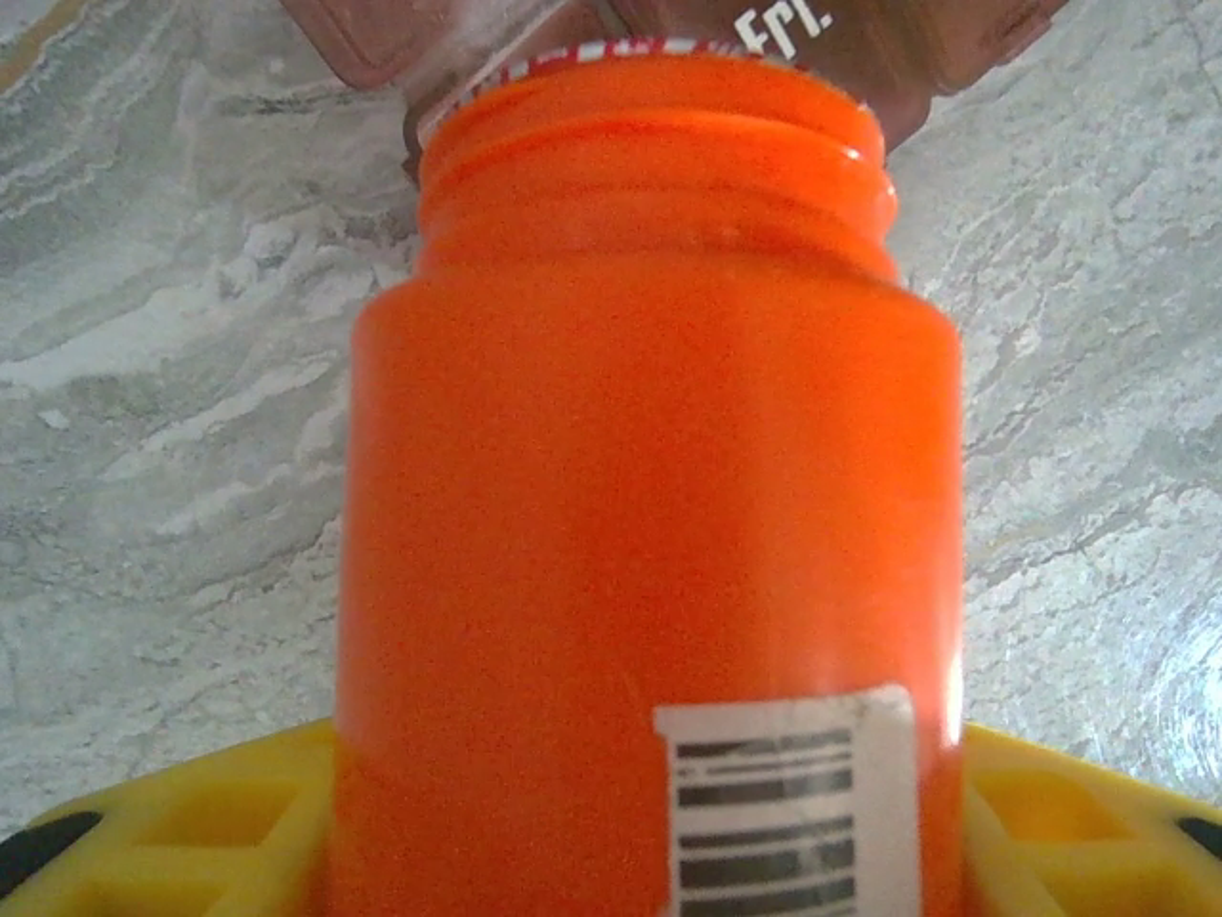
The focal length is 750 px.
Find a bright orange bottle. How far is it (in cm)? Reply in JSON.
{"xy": [652, 602], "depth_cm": 5.1}
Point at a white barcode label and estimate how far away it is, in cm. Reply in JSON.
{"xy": [791, 791], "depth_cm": 5.1}
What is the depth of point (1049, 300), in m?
0.131
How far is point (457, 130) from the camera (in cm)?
6.3
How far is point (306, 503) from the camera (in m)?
0.107
